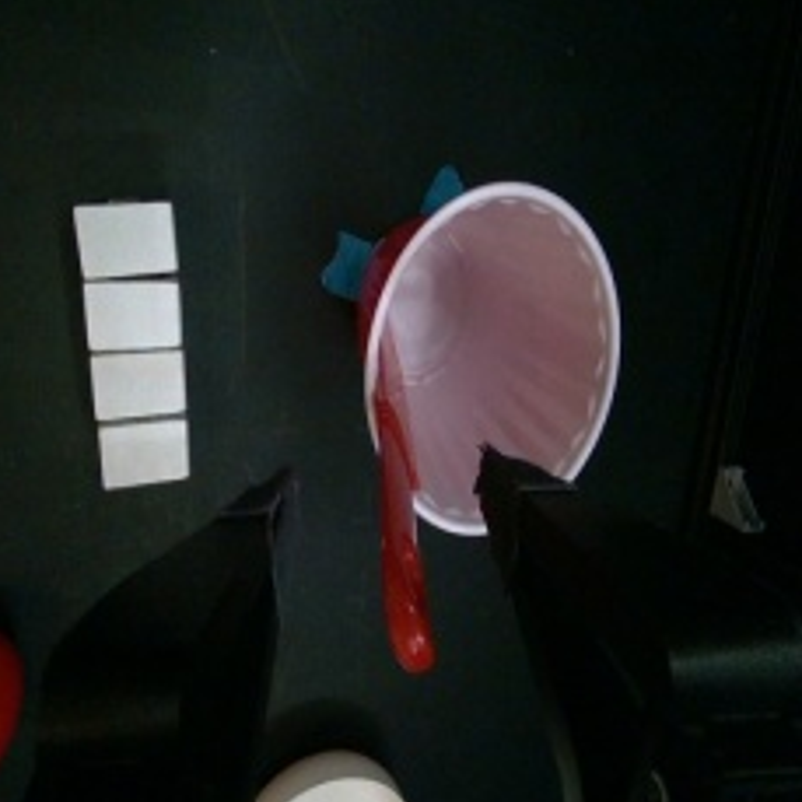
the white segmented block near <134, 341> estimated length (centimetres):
4
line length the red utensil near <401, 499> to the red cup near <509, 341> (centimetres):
15
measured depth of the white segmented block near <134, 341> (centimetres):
23
